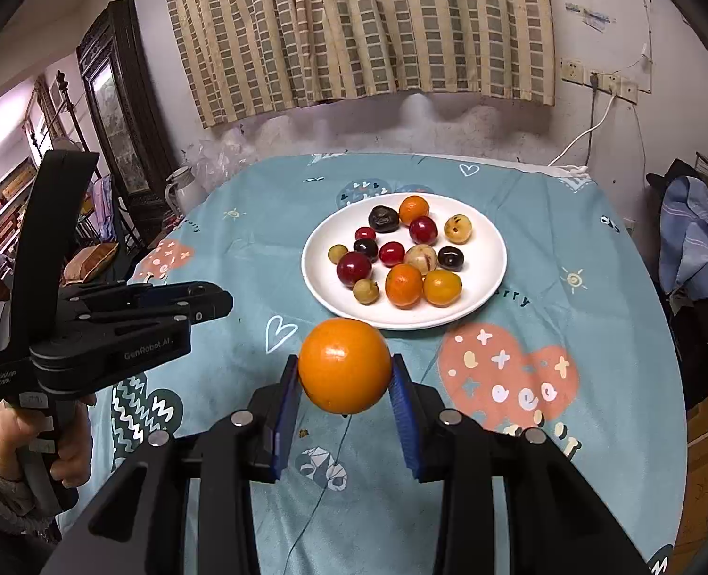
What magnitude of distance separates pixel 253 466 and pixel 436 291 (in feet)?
0.853

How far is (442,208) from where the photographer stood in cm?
41.0

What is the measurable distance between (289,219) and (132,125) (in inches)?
52.83

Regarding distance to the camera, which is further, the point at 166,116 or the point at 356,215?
the point at 166,116

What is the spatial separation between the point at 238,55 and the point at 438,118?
2.785 ft

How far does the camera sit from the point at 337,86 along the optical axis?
0.786 m

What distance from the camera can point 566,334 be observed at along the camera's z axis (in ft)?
0.804

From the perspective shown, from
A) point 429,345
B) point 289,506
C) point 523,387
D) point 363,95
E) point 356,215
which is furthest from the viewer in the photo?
point 363,95

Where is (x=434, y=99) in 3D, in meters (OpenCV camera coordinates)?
(0.292, -0.676, 0.854)

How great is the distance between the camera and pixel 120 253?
1.465 metres

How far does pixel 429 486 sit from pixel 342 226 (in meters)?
0.353

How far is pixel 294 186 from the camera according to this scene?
0.583 m

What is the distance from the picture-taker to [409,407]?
0.085 meters

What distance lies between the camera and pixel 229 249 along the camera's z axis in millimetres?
460

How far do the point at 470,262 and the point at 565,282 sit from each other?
0.130m

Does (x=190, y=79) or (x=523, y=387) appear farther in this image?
(x=190, y=79)

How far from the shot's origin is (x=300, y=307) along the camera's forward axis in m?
0.348

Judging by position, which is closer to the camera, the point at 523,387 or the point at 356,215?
the point at 523,387

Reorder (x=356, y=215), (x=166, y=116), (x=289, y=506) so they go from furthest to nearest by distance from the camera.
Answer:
(x=166, y=116) → (x=356, y=215) → (x=289, y=506)

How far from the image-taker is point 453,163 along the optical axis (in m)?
0.548

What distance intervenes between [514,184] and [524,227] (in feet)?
0.465

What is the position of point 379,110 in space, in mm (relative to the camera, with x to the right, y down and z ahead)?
(101, -672, 956)

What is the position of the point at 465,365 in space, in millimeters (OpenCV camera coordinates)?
(108, 75, 258)
